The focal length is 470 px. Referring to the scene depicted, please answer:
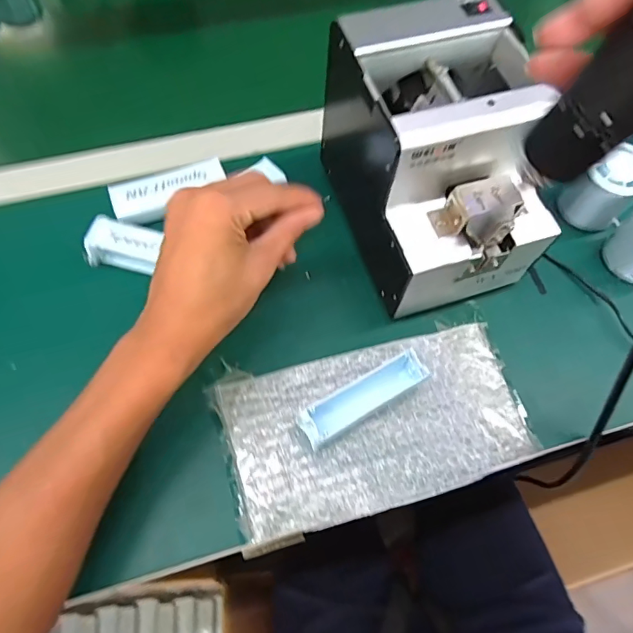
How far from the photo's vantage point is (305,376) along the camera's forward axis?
37.3cm

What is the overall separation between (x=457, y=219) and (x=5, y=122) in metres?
1.842

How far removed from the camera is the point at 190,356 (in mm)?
285

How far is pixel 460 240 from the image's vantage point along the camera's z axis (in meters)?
0.342

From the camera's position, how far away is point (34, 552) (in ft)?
0.817

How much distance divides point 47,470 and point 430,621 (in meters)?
0.395

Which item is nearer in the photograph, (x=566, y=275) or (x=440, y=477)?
(x=440, y=477)

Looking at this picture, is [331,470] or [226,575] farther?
[226,575]

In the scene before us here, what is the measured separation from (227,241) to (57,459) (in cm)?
15.8

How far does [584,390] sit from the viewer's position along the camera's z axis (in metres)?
0.388

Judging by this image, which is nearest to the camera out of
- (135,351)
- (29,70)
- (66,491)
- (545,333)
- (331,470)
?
(66,491)

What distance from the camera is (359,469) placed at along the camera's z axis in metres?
0.338

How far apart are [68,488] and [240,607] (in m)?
0.417

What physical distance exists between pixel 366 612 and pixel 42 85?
1.589 m

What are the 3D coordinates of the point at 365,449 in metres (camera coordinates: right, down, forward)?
(0.037, 0.100, 0.347)

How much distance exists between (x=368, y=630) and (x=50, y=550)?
0.326 meters

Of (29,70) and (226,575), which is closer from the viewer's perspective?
(226,575)

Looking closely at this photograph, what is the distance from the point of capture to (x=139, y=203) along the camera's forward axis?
417mm

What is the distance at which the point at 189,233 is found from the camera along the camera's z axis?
0.898 ft

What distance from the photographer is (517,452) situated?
35.1 cm

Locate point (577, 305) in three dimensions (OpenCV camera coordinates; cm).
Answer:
(22.8, -0.9, 41.0)

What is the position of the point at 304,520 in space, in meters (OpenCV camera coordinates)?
(-0.008, 0.144, 0.323)

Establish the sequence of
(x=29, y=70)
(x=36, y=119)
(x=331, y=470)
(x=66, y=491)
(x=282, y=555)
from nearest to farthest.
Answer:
(x=66, y=491) → (x=331, y=470) → (x=282, y=555) → (x=29, y=70) → (x=36, y=119)
